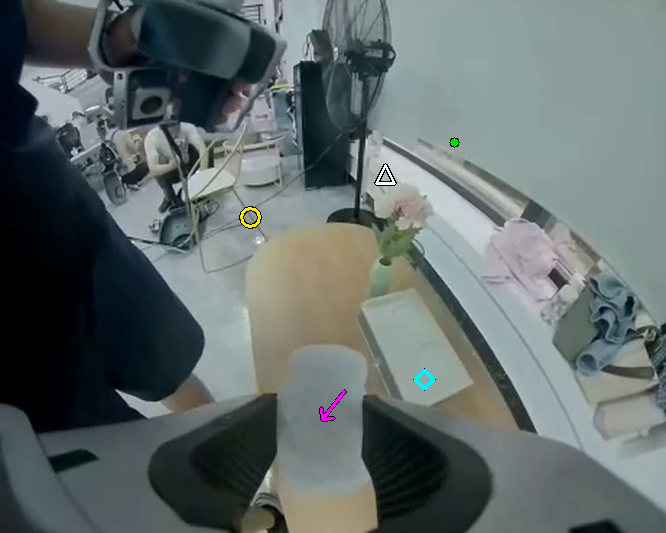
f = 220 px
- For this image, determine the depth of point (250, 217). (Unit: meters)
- around 1.63 m
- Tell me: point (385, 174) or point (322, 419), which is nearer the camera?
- point (322, 419)
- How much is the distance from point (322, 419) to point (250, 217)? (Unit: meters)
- around 1.72 m
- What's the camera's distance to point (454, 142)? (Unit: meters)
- around 1.05 m
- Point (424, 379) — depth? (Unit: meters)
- around 0.37 m
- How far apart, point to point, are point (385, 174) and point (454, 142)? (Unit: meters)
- around 0.50 m
